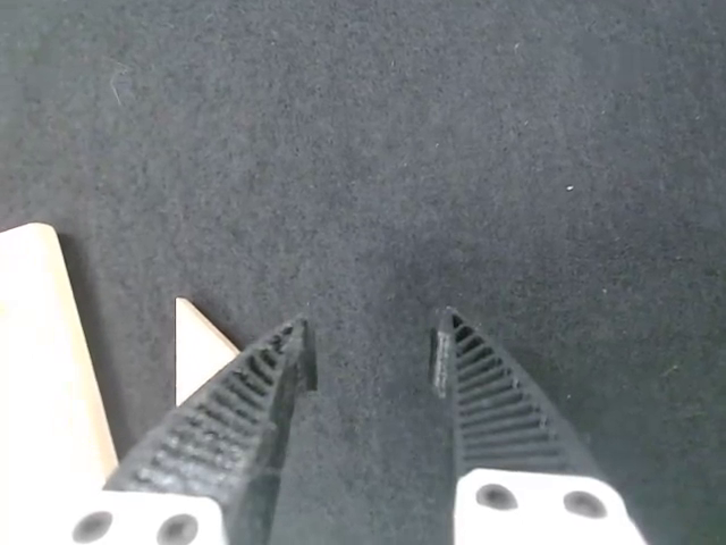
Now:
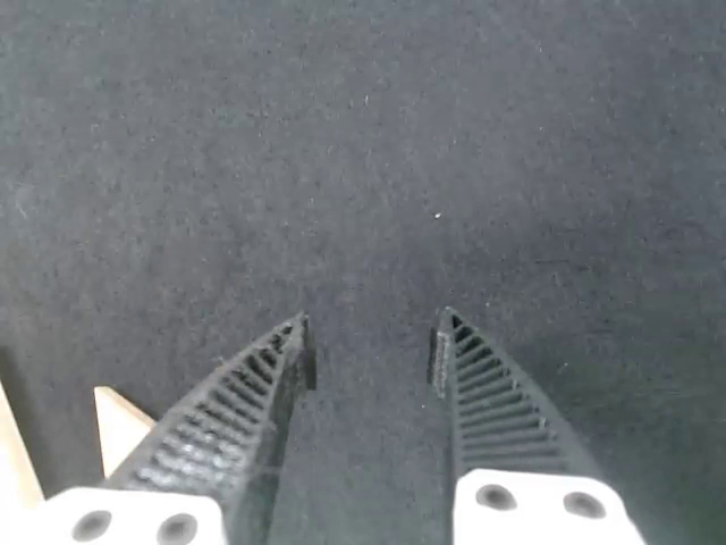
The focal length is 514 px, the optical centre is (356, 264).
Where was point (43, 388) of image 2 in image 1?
[116, 289]
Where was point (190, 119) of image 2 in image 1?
[315, 29]
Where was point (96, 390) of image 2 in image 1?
[178, 301]
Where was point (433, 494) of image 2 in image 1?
hidden
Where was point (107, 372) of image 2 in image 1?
[187, 284]
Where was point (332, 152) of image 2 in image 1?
[468, 96]
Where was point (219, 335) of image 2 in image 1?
[313, 269]
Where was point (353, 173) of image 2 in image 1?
[487, 123]
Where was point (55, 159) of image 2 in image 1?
[158, 44]
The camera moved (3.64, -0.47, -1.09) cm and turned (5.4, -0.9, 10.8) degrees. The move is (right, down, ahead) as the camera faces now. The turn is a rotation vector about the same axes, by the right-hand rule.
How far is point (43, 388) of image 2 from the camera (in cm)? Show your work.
In image 1: (116, 289)
Lens distortion: small
Corrected for the turn = (116, 289) rotated by (-5.4, 0.9, -10.8) degrees = (136, 382)
Disparity in x = 136 - 43 = 93 px
Pixels from centre = 136 - 356 = -220 px
Depth = (focal length * move right - pixels from centre * move ahead) / disparity = (514 * 3.64 - (-220) * (-1.09)) / 93 = (1870.96 - 239.8) / 93 = 1631.16 / 93 = 17.5 cm
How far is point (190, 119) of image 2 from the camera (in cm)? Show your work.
In image 1: (315, 29)
Lens distortion: small
Corrected for the turn = (315, 29) rotated by (-5.4, 0.9, -10.8) degrees = (287, 96)
Disparity in x = 287 - 190 = 97 px
Pixels from centre = 287 - 356 = -69 px
Depth = (focal length * move right - pixels from centre * move ahead) / disparity = (514 * 3.64 - (-69) * (-1.09)) / 97 = (1870.96 - 75.21) / 97 = 1795.75 / 97 = 18.5 cm
